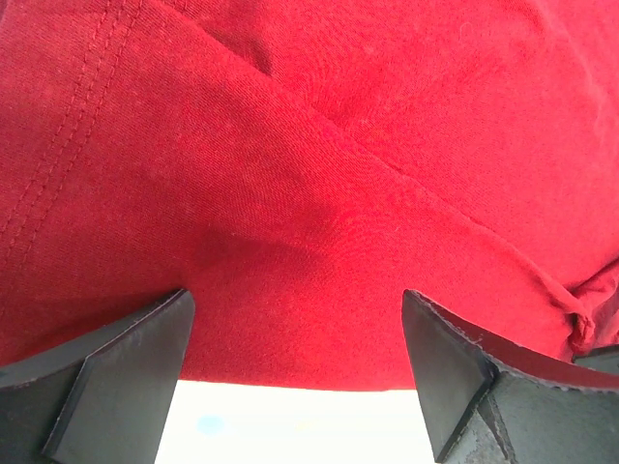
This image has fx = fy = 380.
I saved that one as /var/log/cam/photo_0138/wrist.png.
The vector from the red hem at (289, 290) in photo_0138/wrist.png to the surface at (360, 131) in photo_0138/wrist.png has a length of 8 centimetres.
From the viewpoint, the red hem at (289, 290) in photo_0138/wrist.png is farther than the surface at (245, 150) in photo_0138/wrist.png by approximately 3 centimetres.
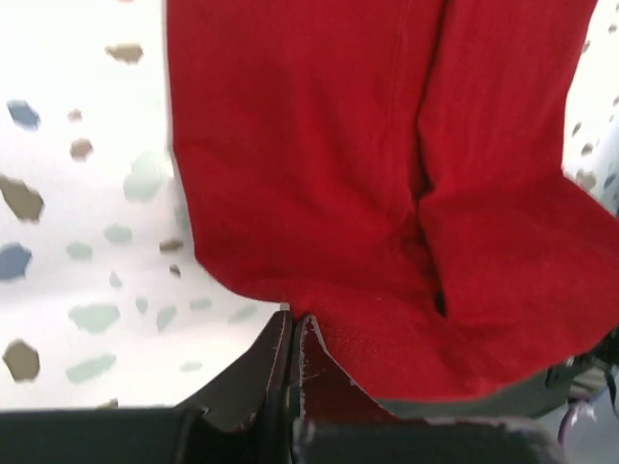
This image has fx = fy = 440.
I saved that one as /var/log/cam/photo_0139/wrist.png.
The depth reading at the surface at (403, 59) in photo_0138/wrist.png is 16 centimetres.
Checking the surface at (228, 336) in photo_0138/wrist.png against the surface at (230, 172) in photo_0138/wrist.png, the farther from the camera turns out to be the surface at (228, 336) in photo_0138/wrist.png.
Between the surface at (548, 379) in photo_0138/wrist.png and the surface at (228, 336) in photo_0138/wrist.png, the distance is 12 centimetres.
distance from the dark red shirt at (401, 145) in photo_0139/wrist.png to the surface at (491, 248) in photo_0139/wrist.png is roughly 8 centimetres
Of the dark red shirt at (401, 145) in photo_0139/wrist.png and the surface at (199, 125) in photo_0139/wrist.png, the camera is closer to the surface at (199, 125) in photo_0139/wrist.png.
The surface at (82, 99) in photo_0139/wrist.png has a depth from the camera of 16 centimetres.
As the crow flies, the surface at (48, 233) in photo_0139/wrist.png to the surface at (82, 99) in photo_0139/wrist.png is 5 centimetres.
